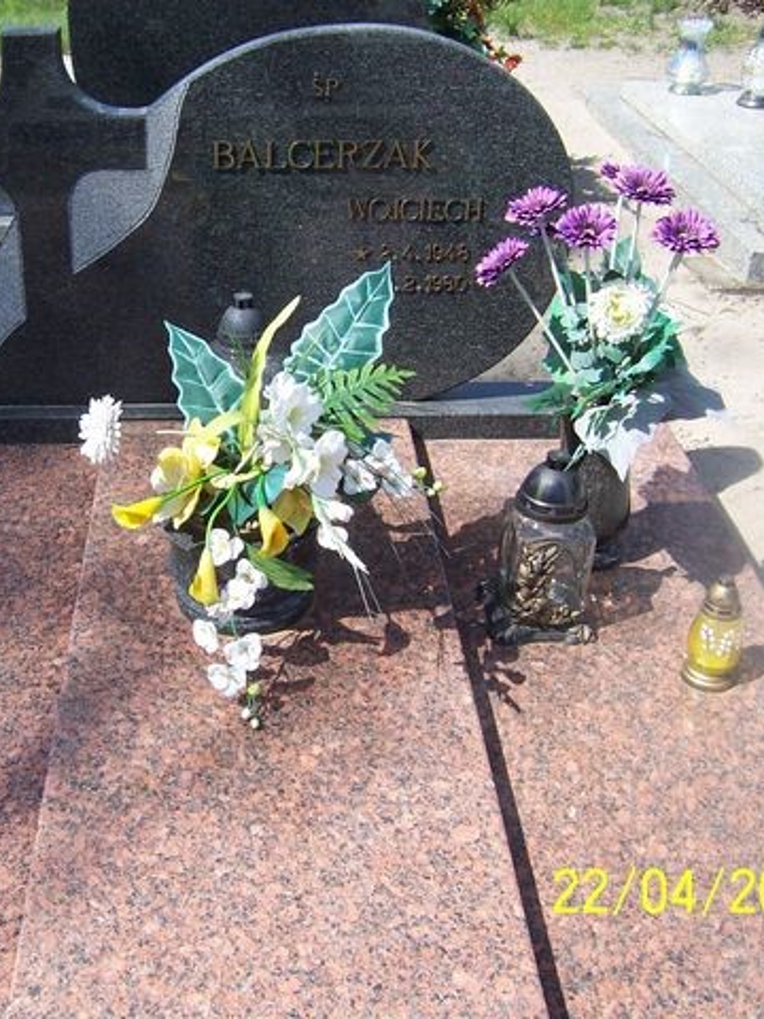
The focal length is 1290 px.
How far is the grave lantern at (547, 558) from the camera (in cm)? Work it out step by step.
Opposite edges: (552, 449), (543, 641)
Actual size ≈ 26.4 cm
Size in the image = √((552 - 543)² + (641 - 449)²) = 192 px
Depth = focal length × actual size / size in the image = 1290 × 26.4 / 192 = 177.4 cm
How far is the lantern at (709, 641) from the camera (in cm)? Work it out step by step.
Opposite edges: (722, 577), (709, 691)
Actual size ≈ 14.9 cm
Size in the image = √((722 - 709)² + (691 - 577)²) = 115 px
Depth = focal length × actual size / size in the image = 1290 × 14.9 / 115 = 167.1 cm
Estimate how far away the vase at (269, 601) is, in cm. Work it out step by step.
Opposite edges: (169, 563), (316, 563)
Actual size ≈ 21.9 cm
Size in the image = 316 - 169 = 147 px
Depth = focal length × actual size / size in the image = 1290 × 21.9 / 147 = 192.2 cm
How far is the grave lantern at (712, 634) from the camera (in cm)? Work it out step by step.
Opposite edges: (722, 577), (709, 691)
Actual size ≈ 14.9 cm
Size in the image = √((722 - 709)² + (691 - 577)²) = 115 px
Depth = focal length × actual size / size in the image = 1290 × 14.9 / 115 = 167.1 cm
